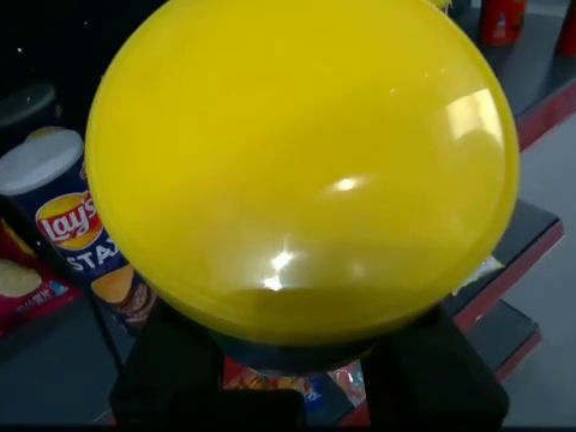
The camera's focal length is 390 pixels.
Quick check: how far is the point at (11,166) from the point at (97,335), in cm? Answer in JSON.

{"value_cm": 21.4}

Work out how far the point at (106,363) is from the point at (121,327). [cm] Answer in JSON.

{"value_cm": 4.1}

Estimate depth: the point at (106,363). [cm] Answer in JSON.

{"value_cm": 38.0}

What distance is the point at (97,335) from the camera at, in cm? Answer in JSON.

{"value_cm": 40.8}

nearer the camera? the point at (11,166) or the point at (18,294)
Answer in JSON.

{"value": "point at (11,166)"}

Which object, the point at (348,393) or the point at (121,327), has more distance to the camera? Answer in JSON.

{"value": "point at (348,393)"}

